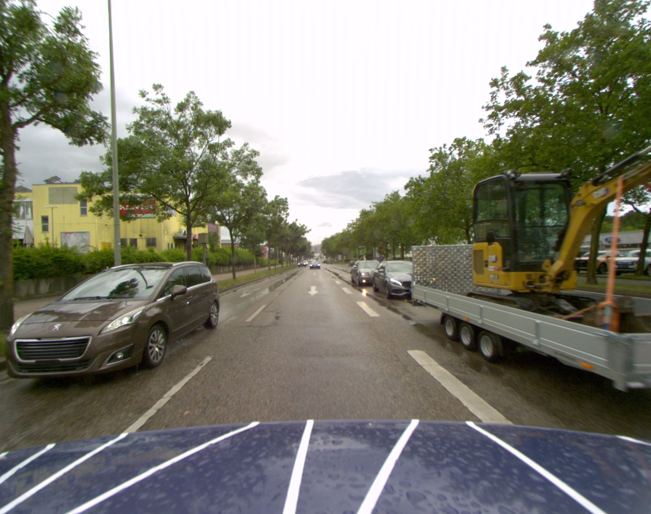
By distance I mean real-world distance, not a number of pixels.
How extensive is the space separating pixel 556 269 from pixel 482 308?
1237mm

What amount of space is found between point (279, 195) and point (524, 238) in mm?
35861

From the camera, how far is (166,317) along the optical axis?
4964mm

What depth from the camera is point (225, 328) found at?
7906 millimetres

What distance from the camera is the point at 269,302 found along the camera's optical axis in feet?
41.5

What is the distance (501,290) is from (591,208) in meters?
1.61

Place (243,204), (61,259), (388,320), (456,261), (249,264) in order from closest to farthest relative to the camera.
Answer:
(456,261)
(388,320)
(61,259)
(243,204)
(249,264)

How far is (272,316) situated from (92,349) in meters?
5.89

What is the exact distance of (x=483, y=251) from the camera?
18.1 feet

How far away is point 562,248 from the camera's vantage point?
433cm

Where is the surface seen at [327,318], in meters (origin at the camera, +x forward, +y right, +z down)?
(8.70, 0.03, 1.75)

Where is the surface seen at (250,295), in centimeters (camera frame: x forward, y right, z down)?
(1510, -379, 192)

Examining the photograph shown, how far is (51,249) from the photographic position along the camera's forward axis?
1318 cm

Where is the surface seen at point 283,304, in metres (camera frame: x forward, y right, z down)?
(11.86, -1.65, 1.83)

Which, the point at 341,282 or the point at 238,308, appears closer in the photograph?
the point at 238,308

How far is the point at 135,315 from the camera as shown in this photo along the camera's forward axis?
4.40 m

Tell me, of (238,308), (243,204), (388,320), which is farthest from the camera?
(243,204)

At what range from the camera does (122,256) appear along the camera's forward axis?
18.3 metres

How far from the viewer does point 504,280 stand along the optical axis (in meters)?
4.90

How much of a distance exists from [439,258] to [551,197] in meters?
2.92

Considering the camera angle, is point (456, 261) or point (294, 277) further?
point (294, 277)

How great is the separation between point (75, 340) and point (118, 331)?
46cm
